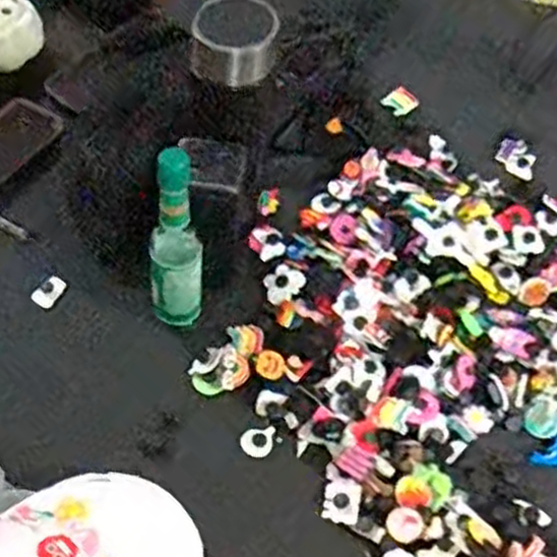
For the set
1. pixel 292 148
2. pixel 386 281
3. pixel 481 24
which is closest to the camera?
pixel 386 281

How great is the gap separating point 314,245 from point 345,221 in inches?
1.43

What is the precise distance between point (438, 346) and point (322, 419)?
0.374ft

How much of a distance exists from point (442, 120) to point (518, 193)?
12.2cm

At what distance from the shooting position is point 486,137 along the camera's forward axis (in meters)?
0.804

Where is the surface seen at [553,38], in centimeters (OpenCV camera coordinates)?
(28.5, -25.1, 86.9)

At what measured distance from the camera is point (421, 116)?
800 mm

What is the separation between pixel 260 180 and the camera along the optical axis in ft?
2.331

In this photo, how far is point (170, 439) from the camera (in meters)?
0.573

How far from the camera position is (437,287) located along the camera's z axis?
652mm

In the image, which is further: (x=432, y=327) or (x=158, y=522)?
(x=432, y=327)

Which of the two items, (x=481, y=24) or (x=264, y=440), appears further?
(x=481, y=24)

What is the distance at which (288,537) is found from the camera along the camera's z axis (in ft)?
1.766

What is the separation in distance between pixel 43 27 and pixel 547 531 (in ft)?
2.473

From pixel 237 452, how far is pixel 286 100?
1.157ft

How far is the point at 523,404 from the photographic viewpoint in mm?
605

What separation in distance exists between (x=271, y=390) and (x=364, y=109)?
335mm

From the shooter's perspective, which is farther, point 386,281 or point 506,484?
point 386,281

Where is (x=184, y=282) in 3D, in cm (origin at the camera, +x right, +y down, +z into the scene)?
(-7.2, 0.3, 57.1)

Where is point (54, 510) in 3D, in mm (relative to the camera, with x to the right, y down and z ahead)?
(-139, 145, 445)

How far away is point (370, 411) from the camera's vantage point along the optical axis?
0.591m

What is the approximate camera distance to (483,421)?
60.4 centimetres

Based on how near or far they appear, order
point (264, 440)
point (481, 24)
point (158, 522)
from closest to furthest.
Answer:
point (158, 522) < point (264, 440) < point (481, 24)
